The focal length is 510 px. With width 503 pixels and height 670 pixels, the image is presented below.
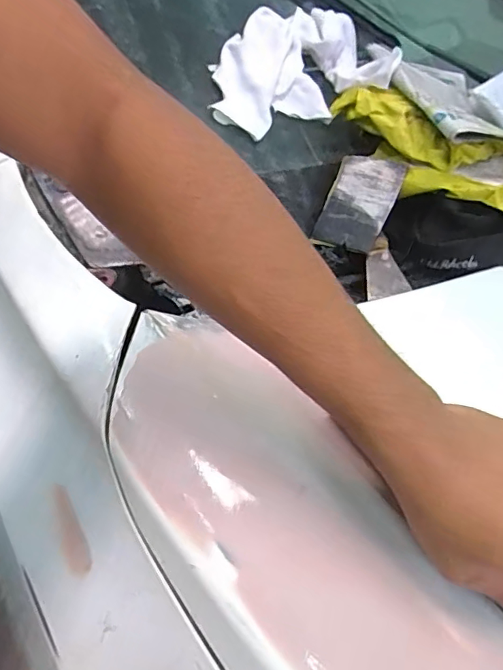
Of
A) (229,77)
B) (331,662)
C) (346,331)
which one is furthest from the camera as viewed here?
(229,77)

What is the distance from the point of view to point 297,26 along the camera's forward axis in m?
0.641

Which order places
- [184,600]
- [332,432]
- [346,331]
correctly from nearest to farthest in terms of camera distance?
[346,331] → [184,600] → [332,432]

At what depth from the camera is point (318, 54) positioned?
2.052 ft

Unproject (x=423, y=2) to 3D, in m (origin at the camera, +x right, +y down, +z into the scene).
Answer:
(0.338, -0.655, 0.986)

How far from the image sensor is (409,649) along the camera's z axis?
30.2 cm

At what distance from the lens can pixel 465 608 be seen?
1.043ft

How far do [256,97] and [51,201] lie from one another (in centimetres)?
26.7

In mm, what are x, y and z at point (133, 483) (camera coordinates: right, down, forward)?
(-81, 102, 352)

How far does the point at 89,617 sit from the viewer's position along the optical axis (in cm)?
36.8

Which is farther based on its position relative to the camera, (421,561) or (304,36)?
(304,36)

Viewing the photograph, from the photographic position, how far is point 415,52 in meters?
0.704

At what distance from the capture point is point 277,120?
23.60 inches

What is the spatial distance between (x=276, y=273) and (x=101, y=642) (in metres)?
0.290

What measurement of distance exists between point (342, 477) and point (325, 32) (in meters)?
0.547

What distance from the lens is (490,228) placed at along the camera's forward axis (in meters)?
0.514

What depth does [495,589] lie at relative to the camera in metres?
0.293

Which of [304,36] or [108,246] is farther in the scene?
[304,36]

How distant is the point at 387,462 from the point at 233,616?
13.7 cm

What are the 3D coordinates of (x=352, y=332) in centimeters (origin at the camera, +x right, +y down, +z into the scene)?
(5.4, -0.1, 27.1)

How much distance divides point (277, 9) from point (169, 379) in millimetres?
517

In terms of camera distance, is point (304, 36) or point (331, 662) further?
point (304, 36)

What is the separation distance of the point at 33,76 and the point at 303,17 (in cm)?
57.0
